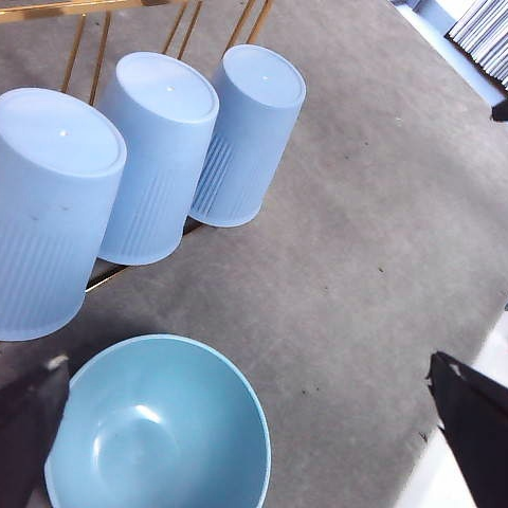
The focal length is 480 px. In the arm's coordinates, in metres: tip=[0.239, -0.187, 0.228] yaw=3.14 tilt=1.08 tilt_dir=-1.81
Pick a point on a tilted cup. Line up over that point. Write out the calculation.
Tilted cup: pixel (20, 212)
Where the gripper would land: below the image
Error right in the image ≈ -0.077 m
Error up in the image ≈ 0.089 m
Image right, in the arm's axes = (cos(yaw), sin(yaw)) = (cos(3.14), sin(3.14)) = (-1.000, 0.002)
Image up, in the arm's axes = (-sin(yaw), cos(yaw)) = (-0.002, -1.000)
Move = error right × image right + error up × image up = -0.077 × (-1.000, 0.002) + 0.089 × (-0.002, -1.000) = (0.077, -0.089) m
Target = tip + move = (0.239, -0.187) + (0.077, -0.089) = (0.316, -0.276) m
Length of the move = √(0.077² + (-0.089)²) = 0.118 m
Lined up before the move (within 0.02 m)? 0.118 ≥ 0.02, so no
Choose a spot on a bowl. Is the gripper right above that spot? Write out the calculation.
Bowl: pixel (163, 434)
Where the gripper would land: below the image
Error right in the image ≈ 0.023 m
Error up in the image ≈ 0.044 m
Image right, in the arm's axes = (cos(yaw), sin(yaw)) = (cos(3.14), sin(3.14)) = (-1.000, 0.002)
Image up, in the arm's axes = (-sin(yaw), cos(yaw)) = (-0.002, -1.000)
Move = error right × image right + error up × image up = 0.023 × (-1.000, 0.002) + 0.044 × (-0.002, -1.000) = (-0.023, -0.044) m
Target = tip + move = (0.239, -0.187) + (-0.023, -0.044) = (0.216, -0.231) m
Length of the move = √((-0.023)² + (-0.044)²) = 0.050 m
Lined up (within 0.02 m)? 0.050 ≥ 0.02, so no
